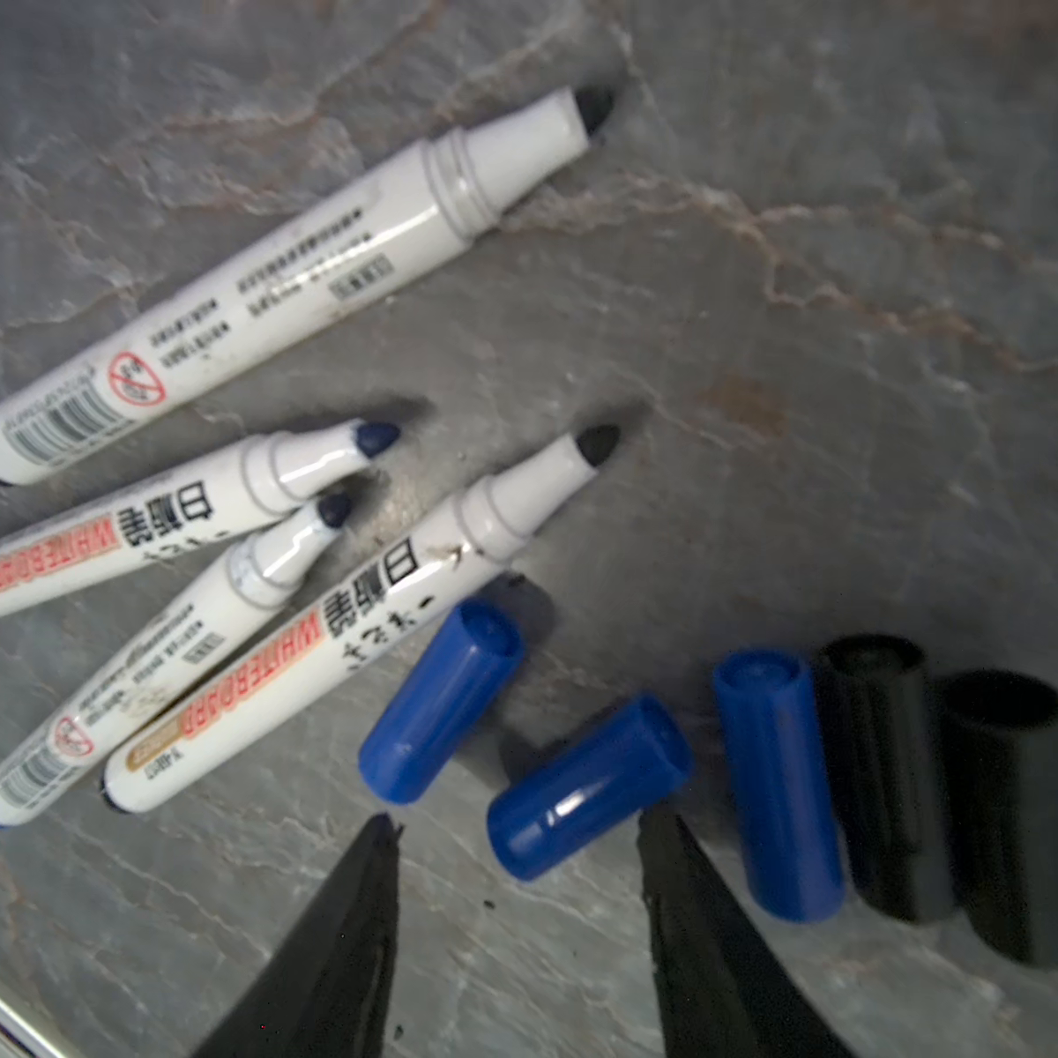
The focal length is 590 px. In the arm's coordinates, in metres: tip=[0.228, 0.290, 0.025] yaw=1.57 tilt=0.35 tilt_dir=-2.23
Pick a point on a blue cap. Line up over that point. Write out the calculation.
Blue cap: pixel (627, 765)
Where the gripper would land: (521, 833)
Error right in the picture ~ 0.016 m
Error up in the picture ~ 0.014 m
Picture right, in the arm's axes = (cos(yaw), sin(yaw)) = (cos(1.57), sin(1.57)) = (0.001, 1.000)
Picture up, in the arm's axes = (-sin(yaw), cos(yaw)) = (-1.000, 0.001)
Move = error right * picture right + error up * picture up = 0.016 * (0.001, 1.000) + 0.014 * (-1.000, 0.001) = (-0.014, 0.016) m
Target = tip + move = (0.228, 0.290) + (-0.014, 0.016) = (0.214, 0.306) m
Length of the move = sqrt((-0.014)**2 + 0.016**2) = 0.021 m
Lined up to begin with (within 0.02 m)? 0.021 >= 0.02, so no
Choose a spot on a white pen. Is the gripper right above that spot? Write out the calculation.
White pen: pixel (468, 538)
Where the gripper would land: (521, 833)
Error right in the picture ~ -0.008 m
Error up in the picture ~ 0.047 m
Picture right, in the arm's axes = (cos(yaw), sin(yaw)) = (cos(1.57), sin(1.57)) = (0.001, 1.000)
Picture up, in the arm's axes = (-sin(yaw), cos(yaw)) = (-1.000, 0.001)
Move = error right * picture right + error up * picture up = -0.008 * (0.001, 1.000) + 0.047 * (-1.000, 0.001) = (-0.047, -0.008) m
Target = tip + move = (0.228, 0.290) + (-0.047, -0.008) = (0.181, 0.282) m
Length of the move = sqrt((-0.047)**2 + (-0.008)**2) = 0.048 m
Lined up (within 0.02 m)? 0.048 >= 0.02, so no
